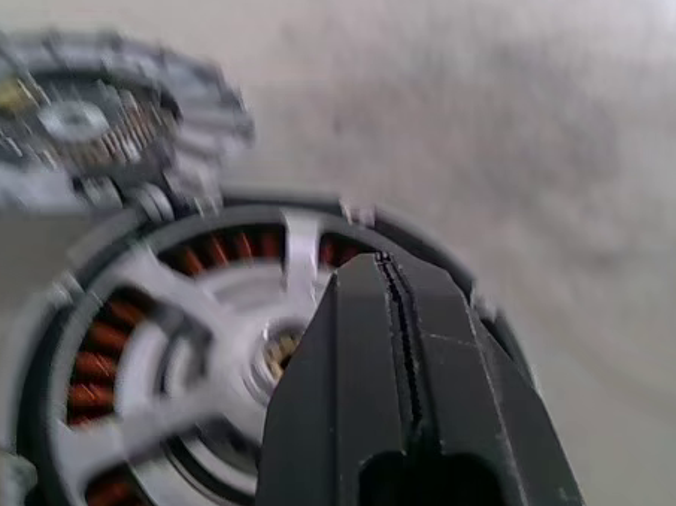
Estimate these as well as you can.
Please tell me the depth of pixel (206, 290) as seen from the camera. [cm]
12.0
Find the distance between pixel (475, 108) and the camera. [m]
0.208
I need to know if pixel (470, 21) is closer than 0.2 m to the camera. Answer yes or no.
No.
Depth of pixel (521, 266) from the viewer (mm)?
159
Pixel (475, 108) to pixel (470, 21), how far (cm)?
6.8
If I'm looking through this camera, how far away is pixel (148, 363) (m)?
0.111
